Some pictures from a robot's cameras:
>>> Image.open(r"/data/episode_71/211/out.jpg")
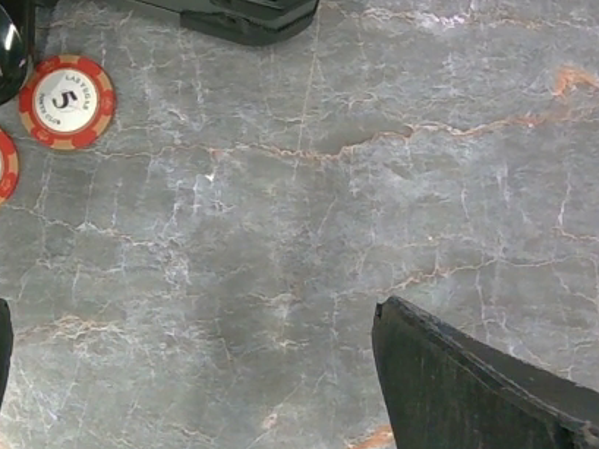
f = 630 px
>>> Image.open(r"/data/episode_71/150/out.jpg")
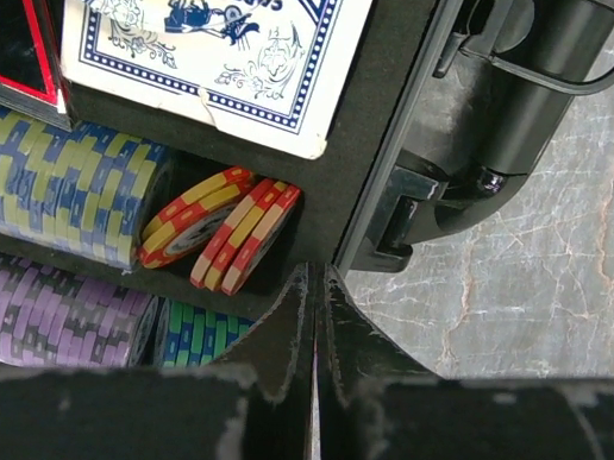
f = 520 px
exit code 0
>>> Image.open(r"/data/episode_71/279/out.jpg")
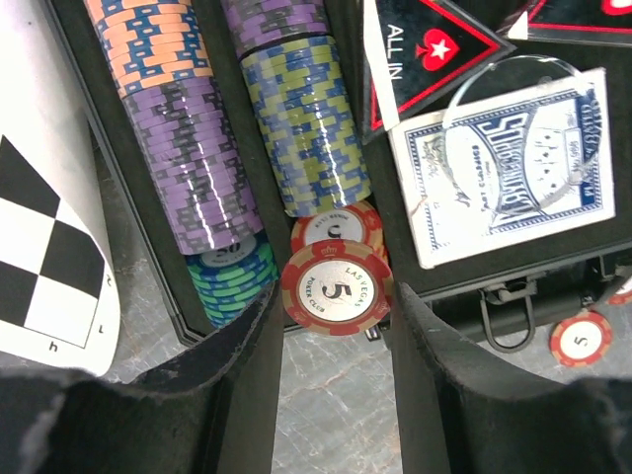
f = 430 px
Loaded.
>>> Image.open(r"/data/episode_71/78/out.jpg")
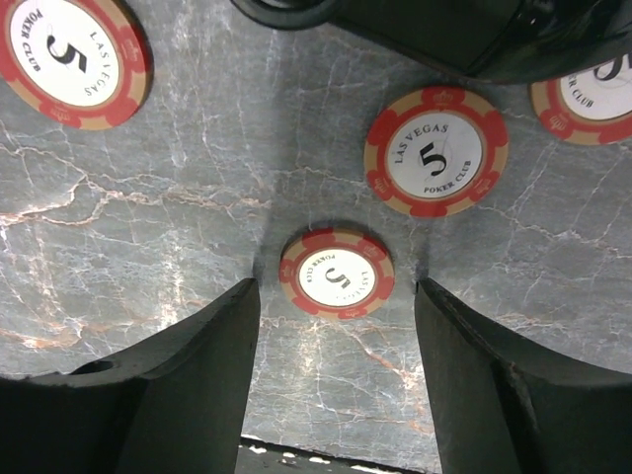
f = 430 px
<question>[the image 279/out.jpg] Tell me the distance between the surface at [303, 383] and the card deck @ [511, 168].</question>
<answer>approx. 18.4 cm</answer>
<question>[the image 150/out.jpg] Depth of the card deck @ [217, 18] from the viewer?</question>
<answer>approx. 11.0 cm</answer>
